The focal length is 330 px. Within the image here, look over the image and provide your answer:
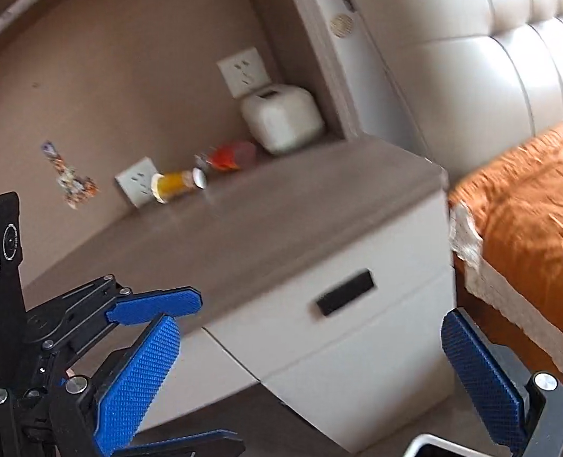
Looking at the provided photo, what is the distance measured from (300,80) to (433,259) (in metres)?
0.377

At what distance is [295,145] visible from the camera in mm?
535

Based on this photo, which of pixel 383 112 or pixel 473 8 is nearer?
pixel 473 8

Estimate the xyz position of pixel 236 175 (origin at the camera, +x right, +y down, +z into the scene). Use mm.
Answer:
(-80, -93, 561)

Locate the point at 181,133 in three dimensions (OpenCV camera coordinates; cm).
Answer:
(-21.0, -19.6, 63.3)

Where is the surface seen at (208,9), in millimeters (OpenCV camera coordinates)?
(-156, -432, 527)

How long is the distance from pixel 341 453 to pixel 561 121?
113.8 cm

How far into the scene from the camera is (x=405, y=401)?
61.6cm

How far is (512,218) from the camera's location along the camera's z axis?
543mm

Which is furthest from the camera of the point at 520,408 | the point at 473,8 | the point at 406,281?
the point at 473,8

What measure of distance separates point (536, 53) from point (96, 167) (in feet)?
3.502

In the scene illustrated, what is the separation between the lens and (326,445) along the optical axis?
818mm

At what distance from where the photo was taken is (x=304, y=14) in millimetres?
385

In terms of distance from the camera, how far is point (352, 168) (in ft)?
1.365

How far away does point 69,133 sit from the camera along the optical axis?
55.6 centimetres

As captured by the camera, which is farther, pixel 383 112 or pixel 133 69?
pixel 383 112

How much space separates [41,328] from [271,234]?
0.880 feet

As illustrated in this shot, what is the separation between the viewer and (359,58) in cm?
62.3

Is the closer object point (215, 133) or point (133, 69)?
point (133, 69)

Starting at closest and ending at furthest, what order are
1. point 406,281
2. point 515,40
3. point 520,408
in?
point 520,408 → point 406,281 → point 515,40

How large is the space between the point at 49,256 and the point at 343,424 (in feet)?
2.554

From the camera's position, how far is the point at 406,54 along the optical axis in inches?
21.16

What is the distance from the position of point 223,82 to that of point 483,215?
60.2cm
